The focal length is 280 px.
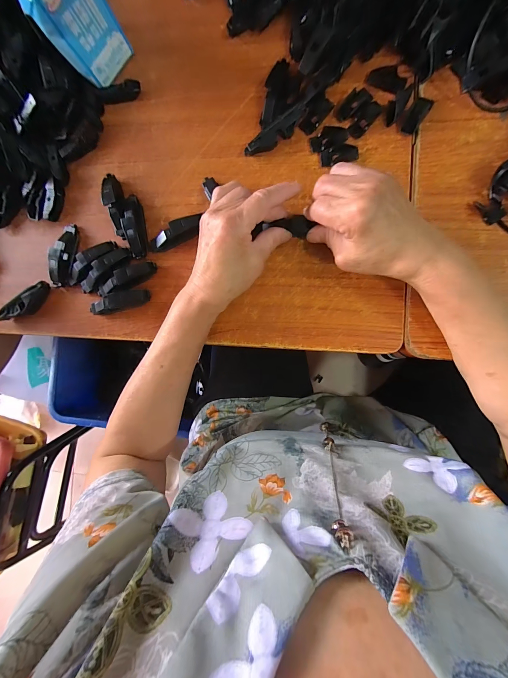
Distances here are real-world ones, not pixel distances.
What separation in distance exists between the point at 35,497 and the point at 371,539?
82.9 centimetres

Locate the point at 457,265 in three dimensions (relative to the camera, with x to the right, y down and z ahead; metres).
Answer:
(0.175, -0.063, 0.245)

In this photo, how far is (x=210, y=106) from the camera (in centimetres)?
35.3

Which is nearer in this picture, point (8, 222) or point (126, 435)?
point (126, 435)

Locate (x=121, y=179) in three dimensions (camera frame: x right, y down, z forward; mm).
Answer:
(-171, -205, 366)

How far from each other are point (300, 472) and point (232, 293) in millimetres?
182

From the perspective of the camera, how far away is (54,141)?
1.193 feet

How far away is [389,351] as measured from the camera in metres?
0.315

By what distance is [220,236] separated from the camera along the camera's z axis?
0.876ft

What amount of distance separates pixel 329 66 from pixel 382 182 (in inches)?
7.45

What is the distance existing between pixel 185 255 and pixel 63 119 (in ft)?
0.760

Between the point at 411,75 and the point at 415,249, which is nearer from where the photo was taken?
the point at 415,249

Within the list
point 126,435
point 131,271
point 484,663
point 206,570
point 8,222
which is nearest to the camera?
point 484,663

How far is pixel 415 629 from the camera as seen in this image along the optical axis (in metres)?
0.130

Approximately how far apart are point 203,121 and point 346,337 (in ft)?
1.046

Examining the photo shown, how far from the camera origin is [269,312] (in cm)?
33.4

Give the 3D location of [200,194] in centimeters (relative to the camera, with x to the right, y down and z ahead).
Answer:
(-6.6, -17.7, 35.0)

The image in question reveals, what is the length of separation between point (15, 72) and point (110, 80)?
106mm

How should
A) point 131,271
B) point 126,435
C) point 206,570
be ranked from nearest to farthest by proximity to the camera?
point 206,570 < point 126,435 < point 131,271

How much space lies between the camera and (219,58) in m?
0.351

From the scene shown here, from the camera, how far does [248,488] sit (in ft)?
0.766

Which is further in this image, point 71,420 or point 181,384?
point 71,420

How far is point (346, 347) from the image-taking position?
1.055 feet
